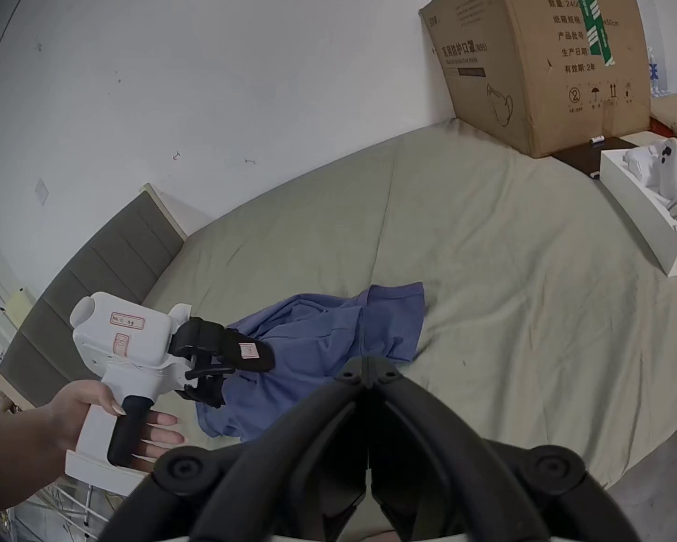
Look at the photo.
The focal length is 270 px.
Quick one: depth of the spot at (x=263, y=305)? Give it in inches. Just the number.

20.5

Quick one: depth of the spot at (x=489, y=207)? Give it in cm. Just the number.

43.3

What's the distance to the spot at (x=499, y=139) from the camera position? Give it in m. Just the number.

0.630

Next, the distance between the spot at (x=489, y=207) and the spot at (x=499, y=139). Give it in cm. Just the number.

39.0

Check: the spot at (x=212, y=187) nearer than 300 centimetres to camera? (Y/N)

Y

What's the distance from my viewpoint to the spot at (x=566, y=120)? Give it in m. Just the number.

0.402

